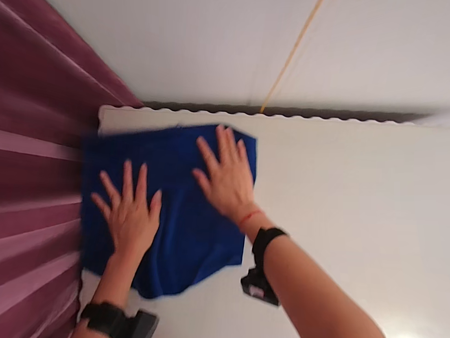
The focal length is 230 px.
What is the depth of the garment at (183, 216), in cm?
46.0
